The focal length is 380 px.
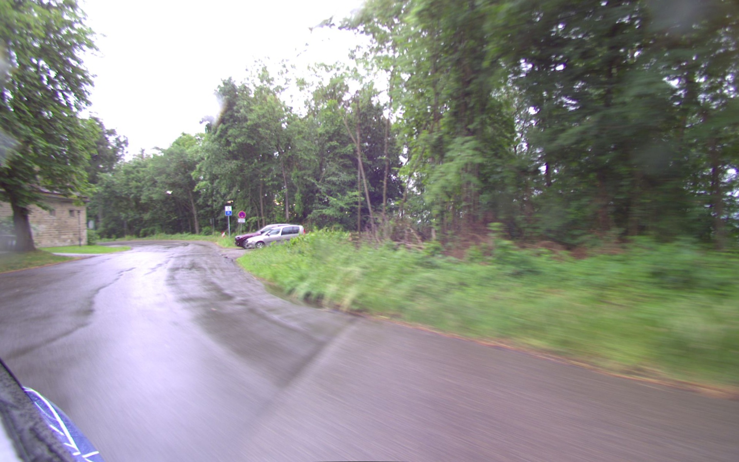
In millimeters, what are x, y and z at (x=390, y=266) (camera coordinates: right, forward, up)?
(649, 9282, -869)

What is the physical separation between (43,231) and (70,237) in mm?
4364

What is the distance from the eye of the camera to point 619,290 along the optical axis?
5.84 m

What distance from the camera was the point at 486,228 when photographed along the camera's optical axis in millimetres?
12863

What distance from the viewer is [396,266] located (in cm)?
990

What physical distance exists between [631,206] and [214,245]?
36.4m

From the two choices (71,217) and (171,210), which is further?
(171,210)

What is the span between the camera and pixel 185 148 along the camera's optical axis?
67.6m

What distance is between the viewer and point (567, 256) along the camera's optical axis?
364 inches

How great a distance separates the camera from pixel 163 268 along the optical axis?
16996 millimetres

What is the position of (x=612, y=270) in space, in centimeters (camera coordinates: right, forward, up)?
(403, 623, -63)

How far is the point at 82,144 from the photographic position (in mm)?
21805

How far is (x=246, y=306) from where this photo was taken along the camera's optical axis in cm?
3311

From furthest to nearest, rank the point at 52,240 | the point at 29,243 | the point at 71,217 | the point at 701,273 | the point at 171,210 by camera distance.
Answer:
the point at 171,210 → the point at 71,217 → the point at 52,240 → the point at 29,243 → the point at 701,273

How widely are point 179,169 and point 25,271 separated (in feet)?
156

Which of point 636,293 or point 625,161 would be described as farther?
point 625,161

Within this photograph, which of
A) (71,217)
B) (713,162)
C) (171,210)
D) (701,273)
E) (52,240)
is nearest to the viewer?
(701,273)

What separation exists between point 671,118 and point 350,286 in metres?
6.89

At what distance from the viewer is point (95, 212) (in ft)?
254

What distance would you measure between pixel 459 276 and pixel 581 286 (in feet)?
7.68

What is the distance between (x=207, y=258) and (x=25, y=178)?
9.28 meters

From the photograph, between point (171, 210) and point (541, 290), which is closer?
point (541, 290)

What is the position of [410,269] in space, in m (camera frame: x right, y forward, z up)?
(1.05, 8.59, -0.87)
